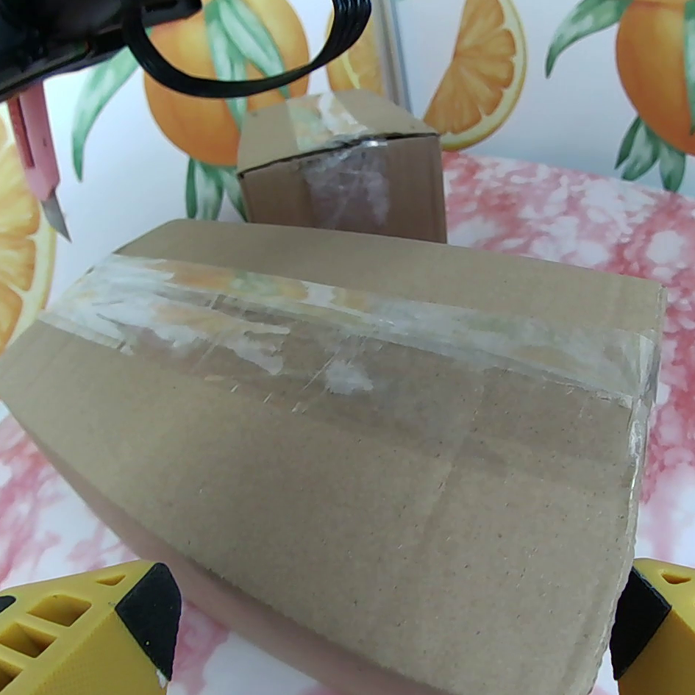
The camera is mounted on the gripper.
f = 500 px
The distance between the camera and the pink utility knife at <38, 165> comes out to 0.145 meters.
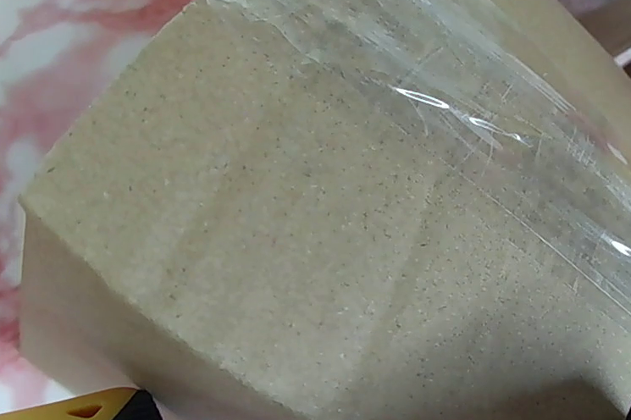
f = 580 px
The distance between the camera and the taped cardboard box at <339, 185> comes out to 0.086 meters.
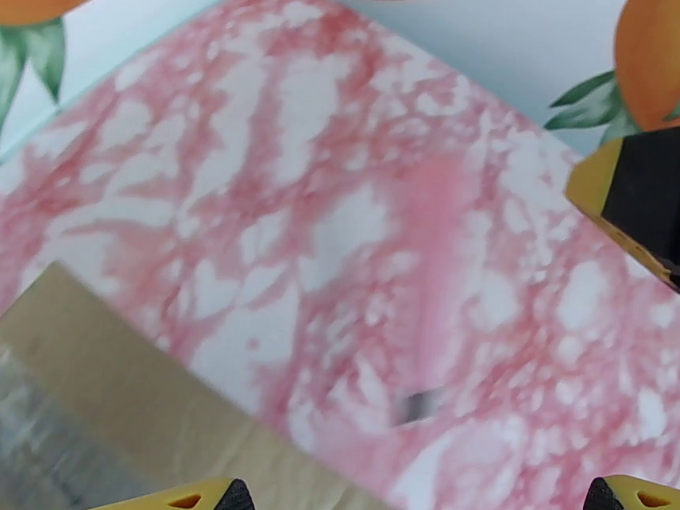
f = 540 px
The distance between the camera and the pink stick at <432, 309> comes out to 0.418 meters.
